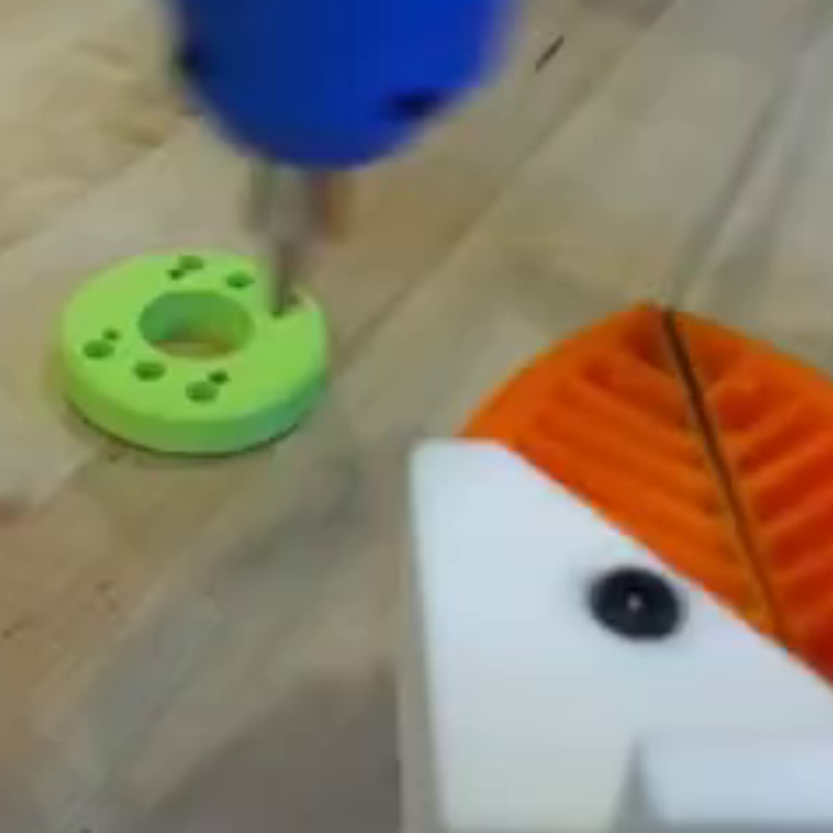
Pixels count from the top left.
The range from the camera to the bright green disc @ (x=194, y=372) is 40 centimetres.
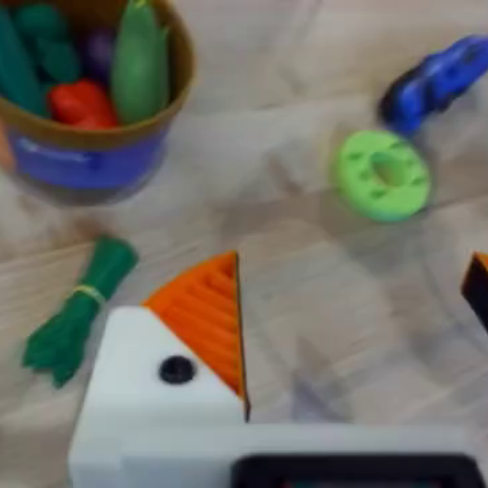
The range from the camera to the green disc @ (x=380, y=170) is 45 centimetres.
